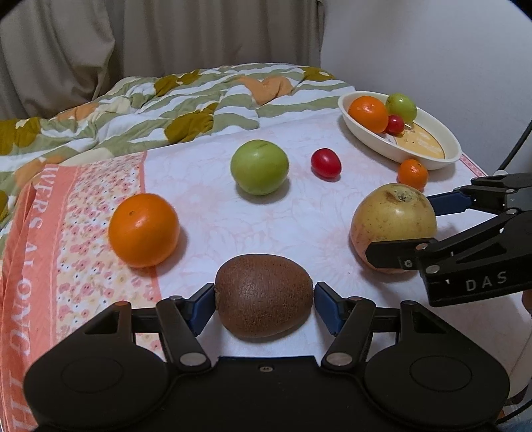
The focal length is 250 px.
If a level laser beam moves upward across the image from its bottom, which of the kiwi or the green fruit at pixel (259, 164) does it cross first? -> the kiwi
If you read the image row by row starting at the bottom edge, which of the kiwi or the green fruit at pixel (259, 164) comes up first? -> the kiwi
